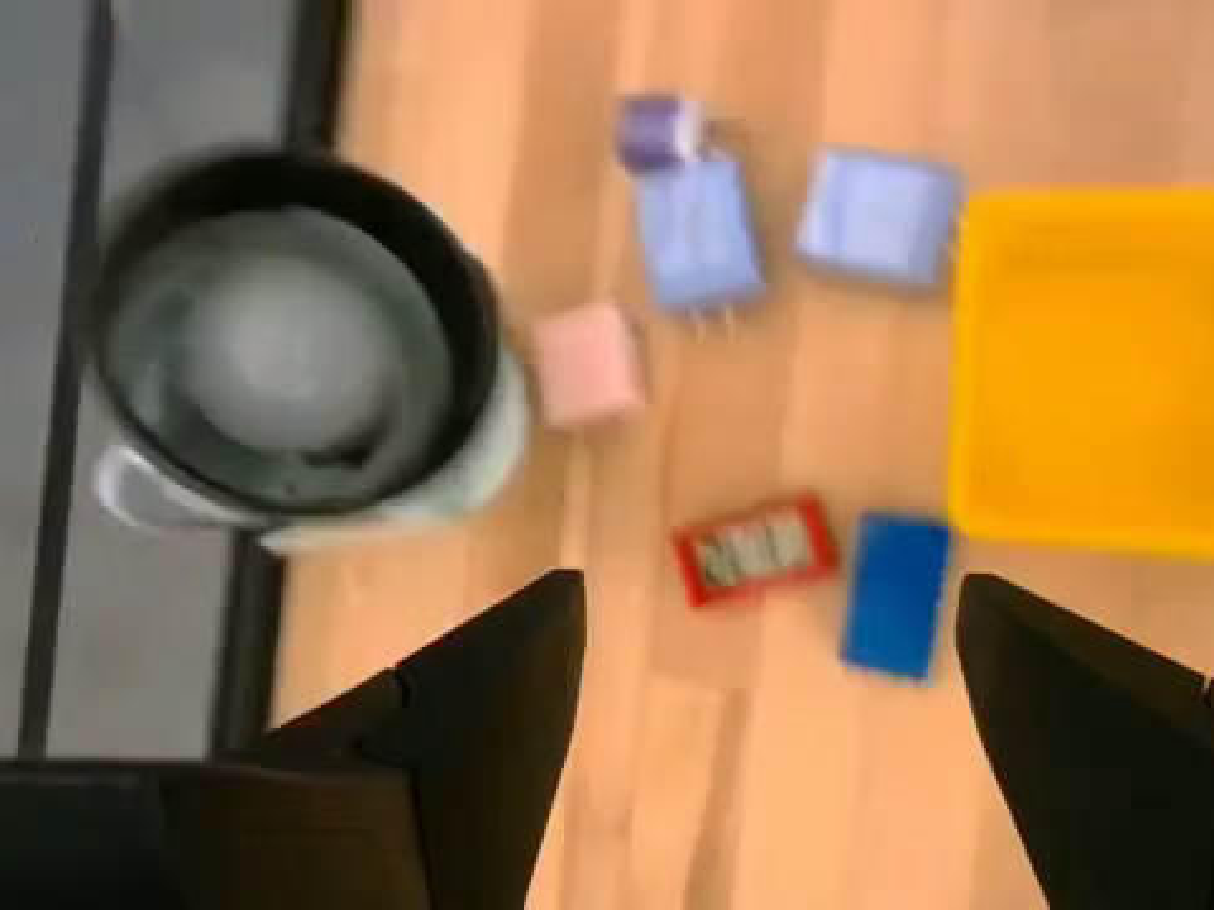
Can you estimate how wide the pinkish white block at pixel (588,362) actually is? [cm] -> Approximately 4.6 cm.
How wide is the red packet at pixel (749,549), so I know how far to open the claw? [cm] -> Approximately 3.5 cm.
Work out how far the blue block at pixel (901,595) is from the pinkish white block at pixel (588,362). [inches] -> Approximately 6.2 in.
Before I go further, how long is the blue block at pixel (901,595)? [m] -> Approximately 0.061 m.
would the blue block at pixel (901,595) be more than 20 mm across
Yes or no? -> Yes.
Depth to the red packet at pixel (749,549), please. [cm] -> Approximately 33.5 cm.
